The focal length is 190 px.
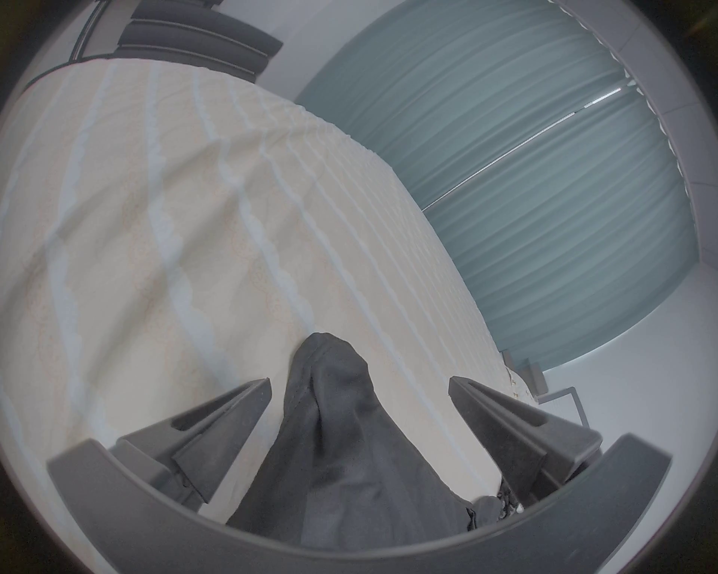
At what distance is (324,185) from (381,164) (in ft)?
2.40

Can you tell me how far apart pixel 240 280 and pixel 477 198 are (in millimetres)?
1437

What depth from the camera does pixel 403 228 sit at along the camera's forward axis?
502mm

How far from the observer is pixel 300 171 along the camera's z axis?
246 millimetres

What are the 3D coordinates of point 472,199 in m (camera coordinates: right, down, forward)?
(0.761, -0.582, 1.118)

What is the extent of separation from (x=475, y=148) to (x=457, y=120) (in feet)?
0.76

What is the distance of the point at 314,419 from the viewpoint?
10.9 cm

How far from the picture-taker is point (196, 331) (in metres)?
0.09

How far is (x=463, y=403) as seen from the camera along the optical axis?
72 mm

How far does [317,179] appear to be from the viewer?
27.5 cm

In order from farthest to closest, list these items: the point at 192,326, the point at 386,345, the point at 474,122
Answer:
1. the point at 474,122
2. the point at 386,345
3. the point at 192,326

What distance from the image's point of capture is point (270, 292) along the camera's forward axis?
0.14m

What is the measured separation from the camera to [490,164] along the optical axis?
38.57 inches

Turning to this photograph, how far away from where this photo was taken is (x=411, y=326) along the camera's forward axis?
28.0 cm

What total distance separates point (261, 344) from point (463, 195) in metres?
1.43

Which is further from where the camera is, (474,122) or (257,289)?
(474,122)

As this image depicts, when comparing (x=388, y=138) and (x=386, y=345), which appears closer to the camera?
(x=386, y=345)

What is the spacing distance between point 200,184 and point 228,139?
0.285ft

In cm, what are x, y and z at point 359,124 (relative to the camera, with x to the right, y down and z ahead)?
(1.3, -127.6, 125.2)

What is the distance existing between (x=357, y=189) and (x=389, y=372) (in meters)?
0.35

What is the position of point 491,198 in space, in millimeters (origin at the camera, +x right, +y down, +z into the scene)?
(881, -581, 1056)

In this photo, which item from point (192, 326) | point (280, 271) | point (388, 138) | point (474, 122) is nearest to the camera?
point (192, 326)

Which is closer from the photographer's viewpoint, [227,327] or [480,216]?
[227,327]
